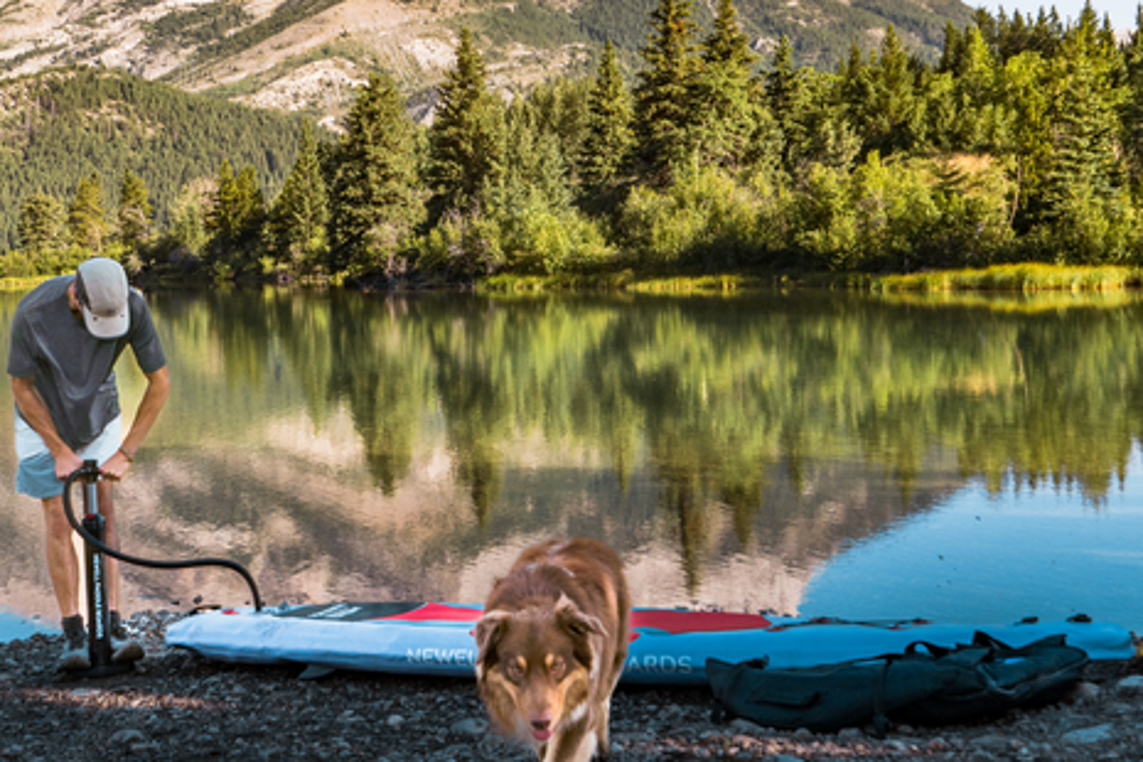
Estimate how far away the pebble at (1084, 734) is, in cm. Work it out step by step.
Edge pixels: (1061, 741), (1114, 731)
Real span ≈ 25.7 cm
Span in pixels = √((1114 - 1061)² + (741 - 731)²) = 54 px
Focal length ≈ 1130 px
Distance from the camera = focal length × real span / span in pixels = 1130 × 25.7 / 54 = 537.8 cm
